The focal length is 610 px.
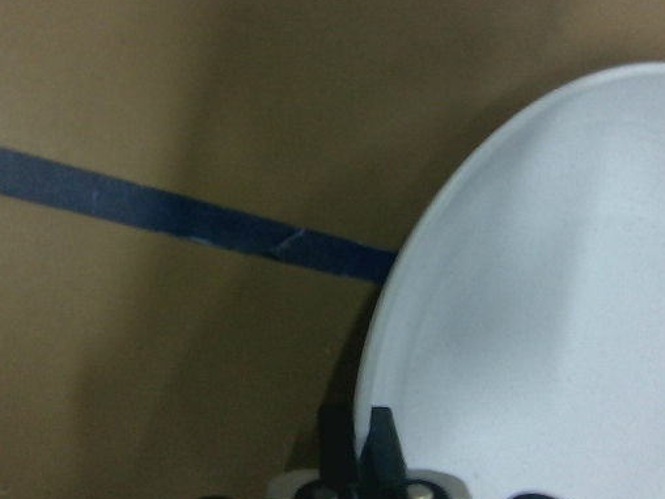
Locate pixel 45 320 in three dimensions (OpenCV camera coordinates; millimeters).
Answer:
(-64, 16, 134)

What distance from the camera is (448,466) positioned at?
0.187 m

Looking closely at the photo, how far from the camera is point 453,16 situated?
15.8 centimetres

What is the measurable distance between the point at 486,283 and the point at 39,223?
0.121 m

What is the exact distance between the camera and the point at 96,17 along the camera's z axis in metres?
0.123

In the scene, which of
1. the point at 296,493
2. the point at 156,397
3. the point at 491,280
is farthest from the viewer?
the point at 491,280

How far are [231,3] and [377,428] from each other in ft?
0.342

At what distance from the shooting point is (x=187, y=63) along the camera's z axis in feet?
0.437

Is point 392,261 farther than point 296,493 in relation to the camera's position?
Yes

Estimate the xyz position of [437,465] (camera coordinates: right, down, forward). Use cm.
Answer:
(3.1, 6.4, 18.4)

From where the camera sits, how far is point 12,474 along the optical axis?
140 mm

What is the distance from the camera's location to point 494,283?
182mm

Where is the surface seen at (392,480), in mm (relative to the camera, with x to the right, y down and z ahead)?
(12, 46, 123)

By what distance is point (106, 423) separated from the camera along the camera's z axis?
146 millimetres

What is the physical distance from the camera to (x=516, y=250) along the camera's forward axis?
182mm

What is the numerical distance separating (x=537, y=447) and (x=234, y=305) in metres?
0.117

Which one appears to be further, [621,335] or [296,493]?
[621,335]

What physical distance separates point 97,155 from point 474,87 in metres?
0.100

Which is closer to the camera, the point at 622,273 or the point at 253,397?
the point at 253,397

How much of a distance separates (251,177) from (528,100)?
0.084 metres

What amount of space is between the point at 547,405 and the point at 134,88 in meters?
0.160

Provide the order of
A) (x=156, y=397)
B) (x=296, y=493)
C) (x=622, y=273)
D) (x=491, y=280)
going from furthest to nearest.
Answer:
(x=622, y=273) → (x=491, y=280) → (x=156, y=397) → (x=296, y=493)

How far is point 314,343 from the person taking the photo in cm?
16.5
